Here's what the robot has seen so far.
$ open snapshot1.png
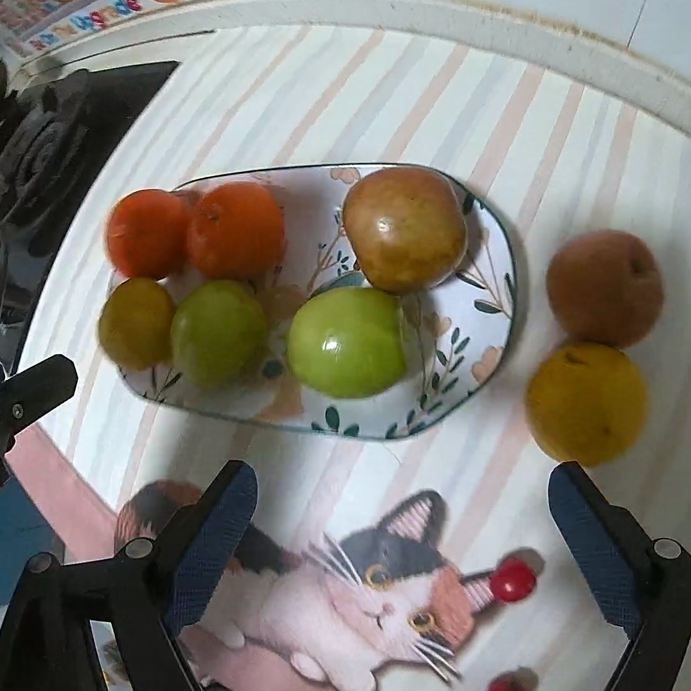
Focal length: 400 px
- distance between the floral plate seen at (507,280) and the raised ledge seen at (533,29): 21.2 cm
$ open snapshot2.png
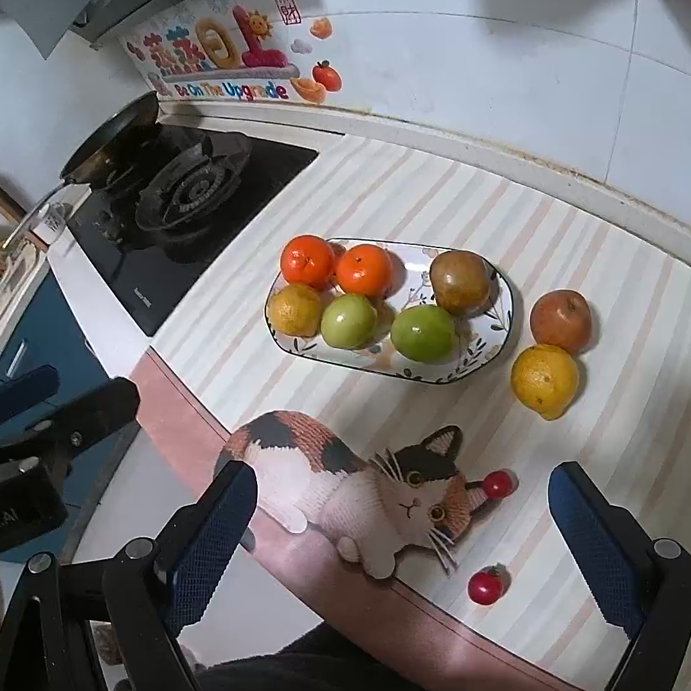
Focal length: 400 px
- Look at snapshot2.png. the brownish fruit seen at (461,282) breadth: 6.4 cm
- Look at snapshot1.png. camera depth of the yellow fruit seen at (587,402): 15.5 cm
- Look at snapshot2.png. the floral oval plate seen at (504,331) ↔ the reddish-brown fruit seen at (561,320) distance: 5.9 cm
